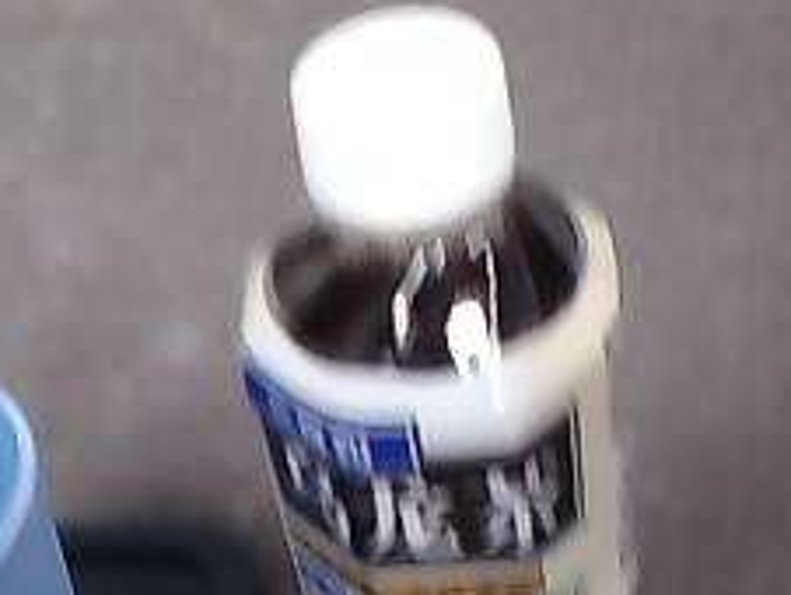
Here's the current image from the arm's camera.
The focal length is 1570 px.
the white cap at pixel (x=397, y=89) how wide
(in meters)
0.028
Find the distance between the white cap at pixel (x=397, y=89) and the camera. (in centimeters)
21.4
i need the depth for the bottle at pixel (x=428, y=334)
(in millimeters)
221
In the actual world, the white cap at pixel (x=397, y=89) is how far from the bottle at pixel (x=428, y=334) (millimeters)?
34
